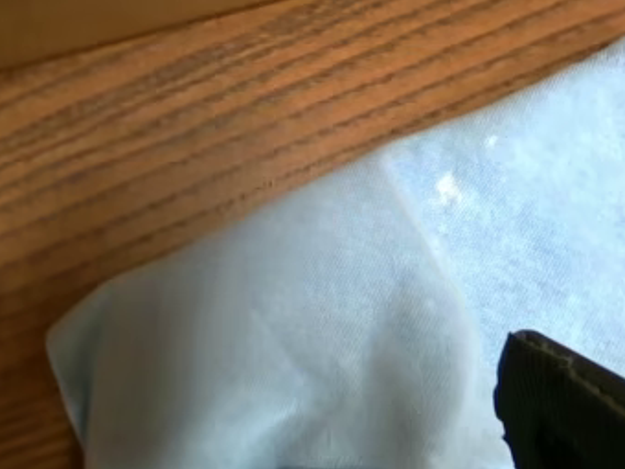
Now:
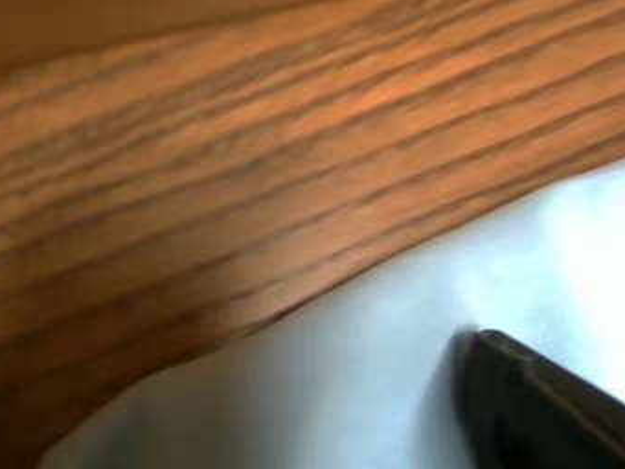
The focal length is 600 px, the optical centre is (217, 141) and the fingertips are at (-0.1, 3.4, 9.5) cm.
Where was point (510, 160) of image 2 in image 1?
[369, 126]
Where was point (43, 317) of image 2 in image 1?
[46, 241]
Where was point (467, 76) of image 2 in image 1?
[345, 64]
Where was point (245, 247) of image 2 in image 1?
[181, 191]
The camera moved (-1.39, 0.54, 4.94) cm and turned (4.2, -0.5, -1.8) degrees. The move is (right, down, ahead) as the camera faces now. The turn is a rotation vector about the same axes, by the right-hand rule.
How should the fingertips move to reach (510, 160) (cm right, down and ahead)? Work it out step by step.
In image 1: (369, 126)
Lens distortion: small
With the camera's turn undone = (369, 126) rotated by (-4.2, 0.5, 1.8) degrees = (374, 175)
Shift in x = 374 − 510 = -136 px
Pixels from centre = 374 − 217 = 157 px
Depth = (focal length × move right − pixels from centre × move ahead) / shift = (600 × (-1.39) − 157 × 4.94) / (-136) = (-834 − 775.58) / (-136) = -1609.58 / (-136) = 11.8 cm
Right of the camera = (x − centre x) × depth / focal length = (510 − 217) × 11.8 / 600 = 5.8 cm
Down from the camera = (y − centre y) × depth / focal length = (160 − 141) × 11.8 / 600 = 0.4 cm
From the fingertips = (right, down, depth) − fingertips = (5.8, 0.4, 11.8) − (-0.1, 3.4, 9.5) = (5.9, -3.0, 2.3) cm
Would the fingertips close on that exact spot? no
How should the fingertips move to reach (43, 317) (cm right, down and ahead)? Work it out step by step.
In image 1: (46, 241)
Lens distortion: small
With the camera's turn undone = (46, 241) rotated by (-4.2, 0.5, 1.8) degrees = (45, 281)
Shift in y = 281 − 317 = -36 px
Pixels from centre = 281 − 141 = 140 px
Depth = (focal length × move down − pixels from centre × move ahead) / shift = (600 × 0.54 − 140 × 4.94) / (-36) = (324 − 691.6) / (-36) = -367.6 / (-36) = 10.2 cm
Right of the camera = (x − centre x) × depth / focal length = (43 − 217) × 10.2 / 600 = -3.0 cm
Down from the camera = (y − centre y) × depth / focal length = (317 − 141) × 10.2 / 600 = 3.0 cm
From the fingertips = (right, down, depth) − fingertips = (-3.0, 3.0, 10.2) − (-0.1, 3.4, 9.5) = (-2.9, -0.4, 0.7) cm
Would the fingertips close on that exact spot? maybe
